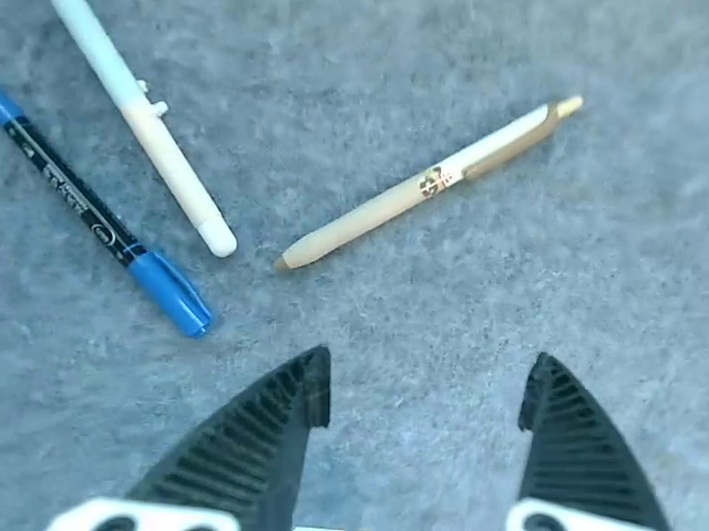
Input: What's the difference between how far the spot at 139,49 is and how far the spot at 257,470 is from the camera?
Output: 120 mm
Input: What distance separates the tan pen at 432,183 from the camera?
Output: 207 mm
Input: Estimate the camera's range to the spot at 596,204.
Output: 216 mm
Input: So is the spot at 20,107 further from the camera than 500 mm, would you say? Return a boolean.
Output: false
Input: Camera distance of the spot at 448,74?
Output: 213 mm
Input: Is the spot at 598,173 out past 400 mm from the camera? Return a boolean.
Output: false
